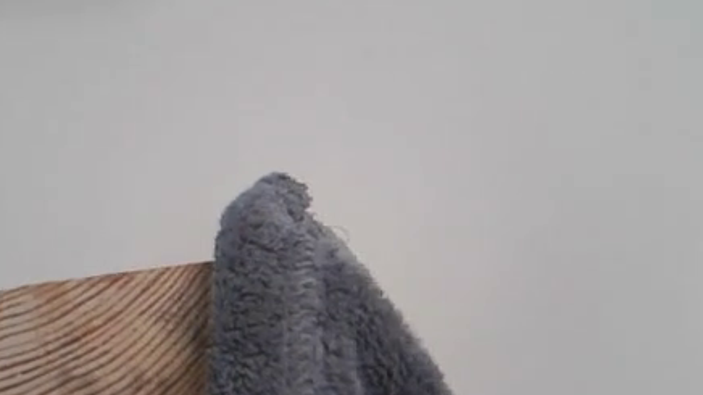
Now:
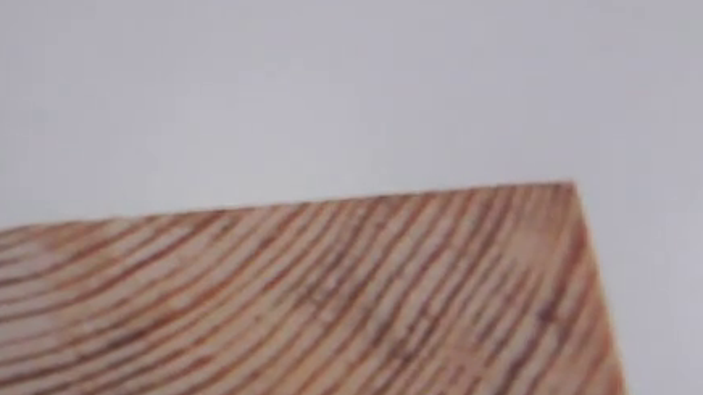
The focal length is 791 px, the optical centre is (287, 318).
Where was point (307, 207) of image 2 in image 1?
[168, 269]
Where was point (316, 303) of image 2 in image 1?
[165, 320]
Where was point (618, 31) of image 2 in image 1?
[504, 126]
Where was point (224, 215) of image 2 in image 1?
[126, 275]
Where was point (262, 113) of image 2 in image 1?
hidden
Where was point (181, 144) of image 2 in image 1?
[185, 233]
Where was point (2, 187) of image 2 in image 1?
[62, 273]
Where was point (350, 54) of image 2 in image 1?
[307, 159]
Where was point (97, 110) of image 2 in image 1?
[128, 213]
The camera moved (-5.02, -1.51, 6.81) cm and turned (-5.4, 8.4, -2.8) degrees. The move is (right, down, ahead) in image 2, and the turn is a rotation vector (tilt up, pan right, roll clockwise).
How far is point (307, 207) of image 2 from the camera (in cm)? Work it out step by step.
In image 1: (168, 269)
Lens distortion: small
Without the rotation = (168, 269) rotated by (5.4, -8.4, 2.8) degrees = (48, 181)
Disparity in x = 48 - 307 = -259 px
Pixels from centre = 48 - 287 = -239 px
Depth = (focal length * move right - pixels from centre * move ahead) / disparity = (791 * (-5.02) - (-239) * 6.81) / (-259) = (-3970.82 - (-1627.59)) / (-259) = -2343.23 / (-259) = 9.0 cm
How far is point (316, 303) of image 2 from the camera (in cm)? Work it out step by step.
In image 1: (165, 320)
Lens distortion: small
Without the rotation = (165, 320) rotated by (5.4, -8.4, 2.8) degrees = (44, 235)
Disparity in x = 44 - 316 = -272 px
Pixels from centre = 44 - 287 = -243 px
Depth = (focal length * move right - pixels from centre * move ahead) / disparity = (791 * (-5.02) - (-243) * 6.81) / (-272) = (-3970.82 - (-1654.83)) / (-272) = -2315.99 / (-272) = 8.5 cm
